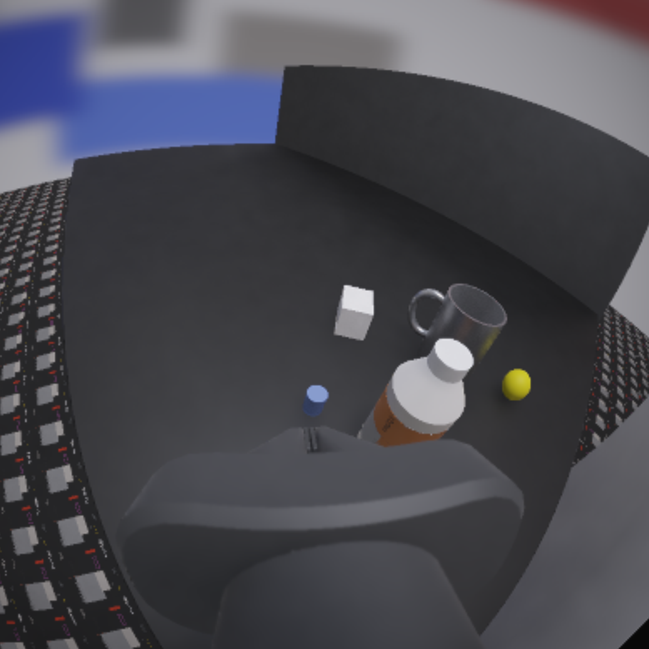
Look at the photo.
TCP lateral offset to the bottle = 80mm to the right.
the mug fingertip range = 230mm.
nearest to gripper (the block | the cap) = The cap.
